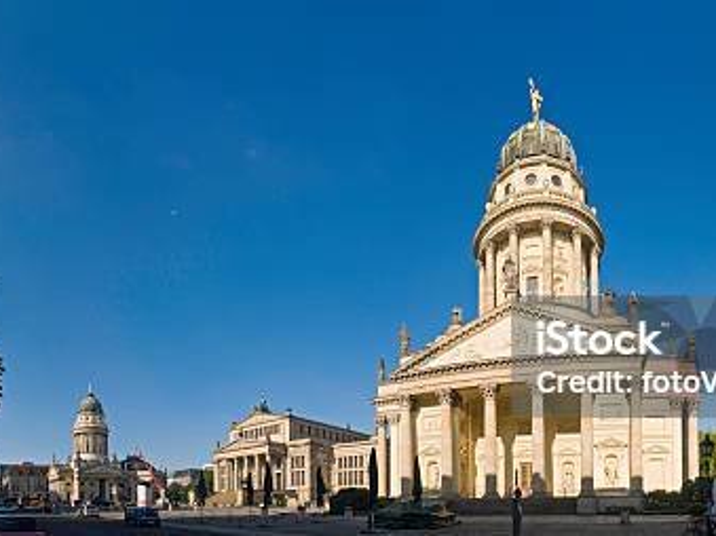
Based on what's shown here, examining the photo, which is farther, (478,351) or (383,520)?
(478,351)

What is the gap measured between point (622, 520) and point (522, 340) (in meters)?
23.8

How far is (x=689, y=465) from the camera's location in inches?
3034

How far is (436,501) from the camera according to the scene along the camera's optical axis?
73145 mm

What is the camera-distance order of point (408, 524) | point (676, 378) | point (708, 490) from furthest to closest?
point (676, 378), point (408, 524), point (708, 490)

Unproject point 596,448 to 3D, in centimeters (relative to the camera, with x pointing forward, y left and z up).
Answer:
(7617, -1851, -1398)

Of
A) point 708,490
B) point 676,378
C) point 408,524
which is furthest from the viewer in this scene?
point 676,378

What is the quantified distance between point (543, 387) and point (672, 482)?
12211 millimetres

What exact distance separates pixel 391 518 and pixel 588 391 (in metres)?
23.2

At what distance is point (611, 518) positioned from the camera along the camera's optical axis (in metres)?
62.5

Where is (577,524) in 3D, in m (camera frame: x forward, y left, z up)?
(55.54, -12.41, -14.47)

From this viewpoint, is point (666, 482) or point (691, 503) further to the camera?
point (666, 482)

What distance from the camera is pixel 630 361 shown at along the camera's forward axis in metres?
73.4

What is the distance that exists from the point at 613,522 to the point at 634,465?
15.3 metres

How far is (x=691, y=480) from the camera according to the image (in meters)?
73.2

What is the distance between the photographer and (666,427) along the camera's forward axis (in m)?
75.6

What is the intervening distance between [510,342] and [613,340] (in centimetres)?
796

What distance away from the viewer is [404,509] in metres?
57.8

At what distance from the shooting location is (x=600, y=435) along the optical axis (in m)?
76.2

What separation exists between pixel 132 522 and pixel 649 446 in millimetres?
38703

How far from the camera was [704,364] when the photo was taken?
72766 millimetres

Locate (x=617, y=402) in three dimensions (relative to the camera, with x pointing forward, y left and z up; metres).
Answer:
(75.61, -20.01, -10.31)

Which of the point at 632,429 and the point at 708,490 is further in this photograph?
the point at 632,429
